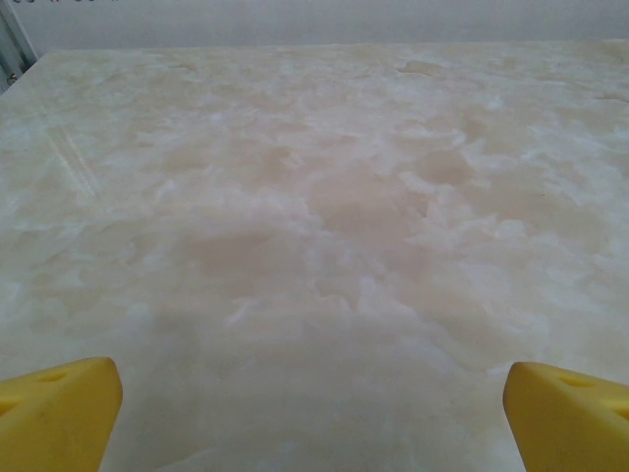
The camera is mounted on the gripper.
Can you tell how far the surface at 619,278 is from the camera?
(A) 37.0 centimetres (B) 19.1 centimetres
(B)
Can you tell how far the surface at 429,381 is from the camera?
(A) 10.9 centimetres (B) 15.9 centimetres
(B)
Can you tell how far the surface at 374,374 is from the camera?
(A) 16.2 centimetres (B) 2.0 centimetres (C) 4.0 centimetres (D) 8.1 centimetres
(A)
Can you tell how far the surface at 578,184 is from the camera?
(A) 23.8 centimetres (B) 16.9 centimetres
(A)
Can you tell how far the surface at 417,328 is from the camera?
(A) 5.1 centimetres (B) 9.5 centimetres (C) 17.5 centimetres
(C)
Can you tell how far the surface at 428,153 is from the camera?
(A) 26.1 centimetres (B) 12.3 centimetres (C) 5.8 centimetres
(A)
